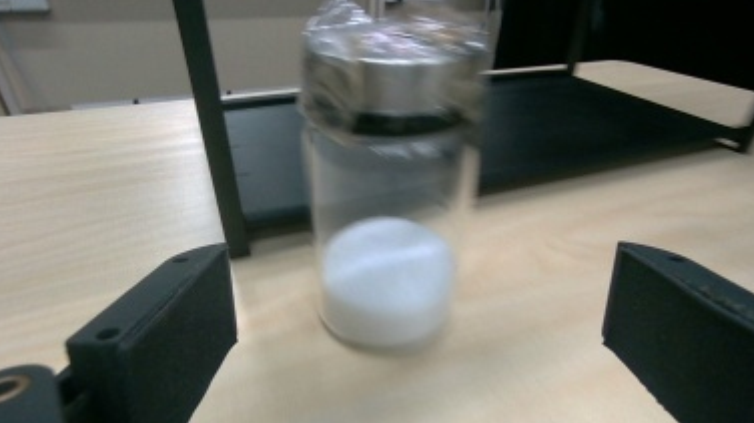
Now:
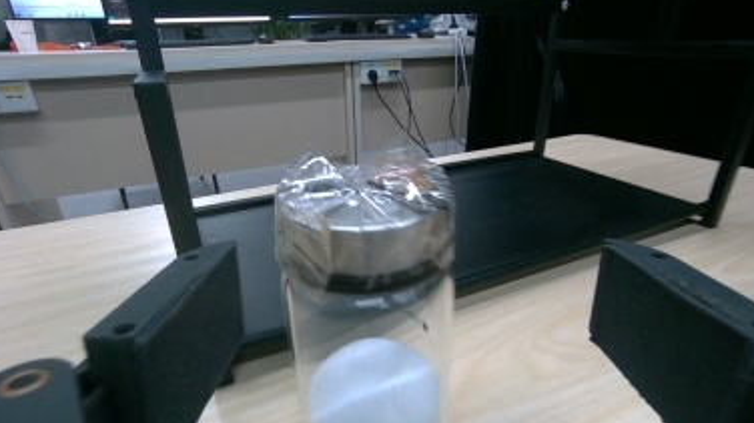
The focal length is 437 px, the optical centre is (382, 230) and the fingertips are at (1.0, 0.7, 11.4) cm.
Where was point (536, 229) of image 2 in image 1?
[559, 140]
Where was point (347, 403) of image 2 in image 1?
[363, 269]
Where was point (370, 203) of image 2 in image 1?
[400, 43]
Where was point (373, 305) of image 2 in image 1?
[398, 154]
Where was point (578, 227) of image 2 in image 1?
[604, 142]
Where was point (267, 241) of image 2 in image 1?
[289, 136]
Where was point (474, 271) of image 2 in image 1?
[494, 171]
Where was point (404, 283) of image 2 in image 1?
[430, 129]
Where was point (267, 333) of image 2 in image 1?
[287, 210]
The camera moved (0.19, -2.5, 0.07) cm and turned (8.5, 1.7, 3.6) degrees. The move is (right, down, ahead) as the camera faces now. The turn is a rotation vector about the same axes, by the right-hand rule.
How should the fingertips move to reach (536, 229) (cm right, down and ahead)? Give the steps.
In image 1: (559, 140)
Lens distortion: small
Without the rotation = (559, 140) rotated by (-8.5, -1.7, -3.6) degrees = (537, 197)
Parallax in y = 197 - 229 = -32 px
Pixels from centre = 197 - 230 = -33 px
Depth = (focal length * move down - pixels from centre * move ahead) / parallax = (437 * (-2.5) - (-33) * 0.07) / (-32) = (-1092.5 - (-2.31)) / (-32) = -1090.19 / (-32) = 34.1 cm
Right of the camera = (x - centre x) * depth / focal length = (536 - 382) * 34.1 / 437 = 12.0 cm
Down from the camera = (y - centre y) * depth / focal length = (229 - 230) * 34.1 / 437 = -0.1 cm
Offset = (right, down, depth) - fingertips = (12.0, -0.1, 34.1) - (1.0, 0.7, 11.4) = (11.0, -0.8, 22.7) cm
Between the fingers? no
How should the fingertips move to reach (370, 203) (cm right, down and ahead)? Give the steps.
In image 1: (400, 43)
Lens distortion: small
Without the rotation = (400, 43) rotated by (-8.5, -1.7, -3.6) degrees = (377, 115)
Parallax in y = 115 - 203 = -88 px
Pixels from centre = 115 - 230 = -115 px
Depth = (focal length * move down - pixels from centre * move ahead) / parallax = (437 * (-2.5) - (-115) * 0.07) / (-88) = (-1092.5 - (-8.05)) / (-88) = -1084.45 / (-88) = 12.3 cm
Right of the camera = (x - centre x) * depth / focal length = (370 - 382) * 12.3 / 437 = -0.3 cm
Down from the camera = (y - centre y) * depth / focal length = (203 - 230) * 12.3 / 437 = -0.8 cm
Offset = (right, down, depth) - fingertips = (-0.3, -0.8, 12.3) - (1.0, 0.7, 11.4) = (-1.3, -1.5, 0.9) cm
Between the fingers? maybe
